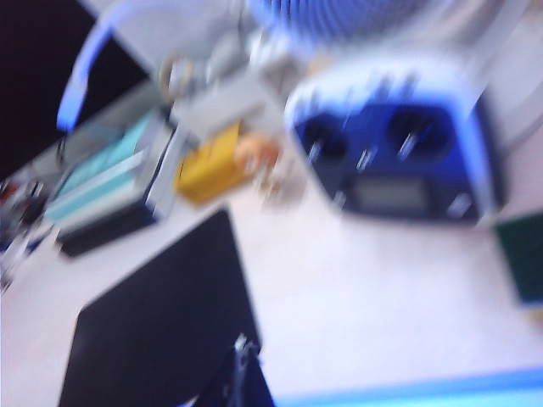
How much space is there between your fingertips and the sponge at [522, 255] (millimeters)? Answer in JSON. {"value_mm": 247}
